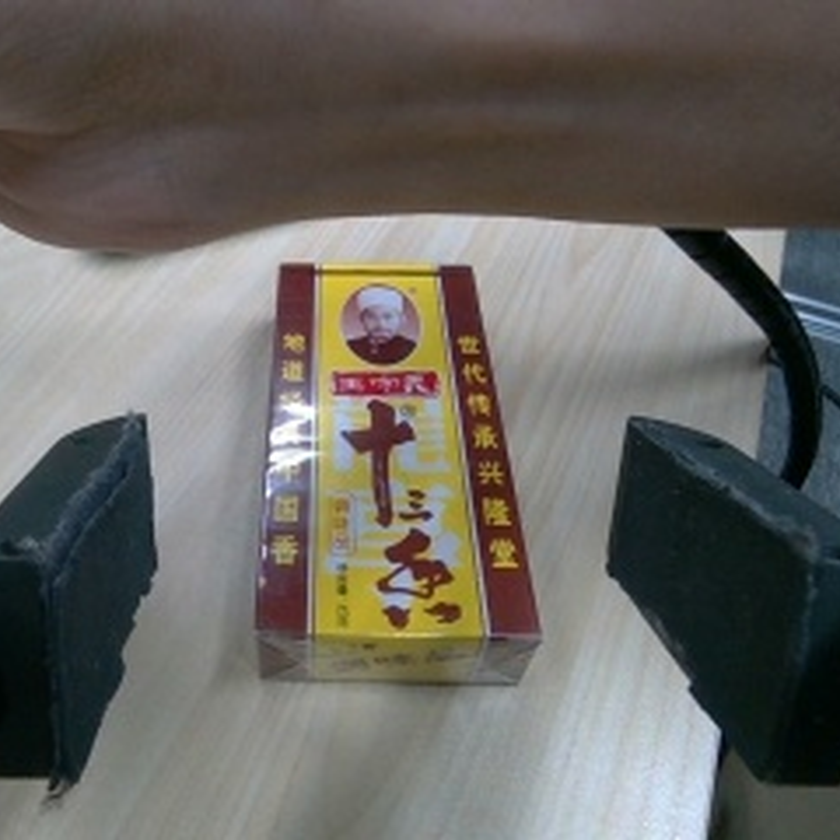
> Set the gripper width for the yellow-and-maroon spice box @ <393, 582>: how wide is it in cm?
5.7 cm.
